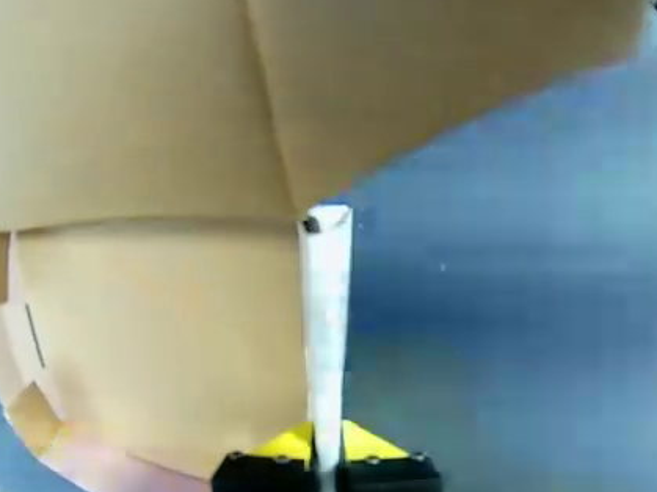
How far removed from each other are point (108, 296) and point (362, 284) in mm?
114

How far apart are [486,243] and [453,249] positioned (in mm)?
17

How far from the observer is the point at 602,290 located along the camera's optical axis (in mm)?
129

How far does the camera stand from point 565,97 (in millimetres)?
155

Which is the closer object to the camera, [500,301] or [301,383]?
[301,383]

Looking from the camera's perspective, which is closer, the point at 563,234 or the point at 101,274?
the point at 101,274

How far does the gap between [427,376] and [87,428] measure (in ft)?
0.67

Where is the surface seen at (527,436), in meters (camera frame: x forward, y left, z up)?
(0.119, -0.099, -0.088)

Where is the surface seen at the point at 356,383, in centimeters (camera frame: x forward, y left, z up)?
(13.7, -1.3, -6.1)

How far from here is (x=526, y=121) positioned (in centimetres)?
15.4

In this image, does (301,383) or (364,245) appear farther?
(364,245)

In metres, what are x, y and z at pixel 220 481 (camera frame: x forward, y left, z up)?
(0.060, 0.026, -0.055)

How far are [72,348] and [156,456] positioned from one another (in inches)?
2.92

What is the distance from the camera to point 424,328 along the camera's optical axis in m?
0.14

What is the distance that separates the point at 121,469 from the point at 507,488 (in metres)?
0.21

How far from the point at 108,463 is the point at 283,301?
0.514 ft

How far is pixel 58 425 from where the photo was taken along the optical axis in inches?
5.51

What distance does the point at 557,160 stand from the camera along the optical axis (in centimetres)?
14.7

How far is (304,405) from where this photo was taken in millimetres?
112

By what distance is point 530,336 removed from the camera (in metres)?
0.13

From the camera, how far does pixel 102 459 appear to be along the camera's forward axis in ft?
0.43
